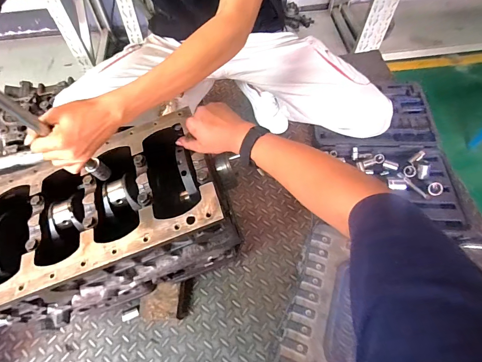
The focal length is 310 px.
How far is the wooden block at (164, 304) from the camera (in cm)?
79.9
